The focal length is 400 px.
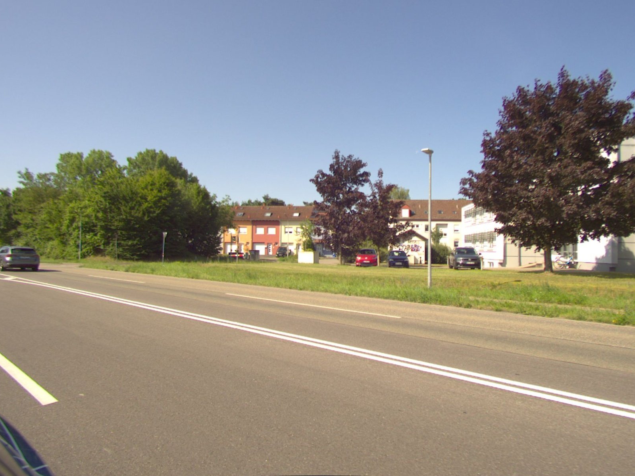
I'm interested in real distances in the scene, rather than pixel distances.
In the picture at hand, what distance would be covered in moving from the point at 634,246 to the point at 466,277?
50.8ft

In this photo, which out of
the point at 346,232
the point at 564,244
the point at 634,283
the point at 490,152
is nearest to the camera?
the point at 634,283

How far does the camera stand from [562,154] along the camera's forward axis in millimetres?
22154

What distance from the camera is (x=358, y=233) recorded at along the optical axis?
32508 millimetres

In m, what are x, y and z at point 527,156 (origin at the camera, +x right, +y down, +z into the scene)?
(10.71, -4.04, 20.01)

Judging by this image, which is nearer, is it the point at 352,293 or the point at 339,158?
the point at 352,293

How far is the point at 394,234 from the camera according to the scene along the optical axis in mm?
28850

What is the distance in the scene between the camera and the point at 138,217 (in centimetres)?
3915

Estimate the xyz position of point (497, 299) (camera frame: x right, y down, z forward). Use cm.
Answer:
(608, 201, 1328)

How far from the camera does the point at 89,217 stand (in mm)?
41929

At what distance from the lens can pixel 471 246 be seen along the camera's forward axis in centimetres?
4404

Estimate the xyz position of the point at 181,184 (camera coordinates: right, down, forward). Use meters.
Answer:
(-17.02, -6.51, 49.93)

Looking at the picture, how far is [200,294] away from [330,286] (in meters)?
4.96

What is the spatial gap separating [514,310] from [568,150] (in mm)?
12286

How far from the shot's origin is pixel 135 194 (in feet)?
134

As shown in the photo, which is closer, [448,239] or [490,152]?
[490,152]

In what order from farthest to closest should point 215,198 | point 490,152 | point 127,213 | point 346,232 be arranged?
point 215,198
point 127,213
point 346,232
point 490,152

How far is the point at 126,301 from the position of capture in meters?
10.7

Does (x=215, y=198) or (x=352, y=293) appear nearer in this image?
(x=352, y=293)

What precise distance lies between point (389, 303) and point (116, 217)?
36.5m

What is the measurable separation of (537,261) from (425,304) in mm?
28979

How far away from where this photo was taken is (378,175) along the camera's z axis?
102ft

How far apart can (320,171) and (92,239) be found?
26441 mm
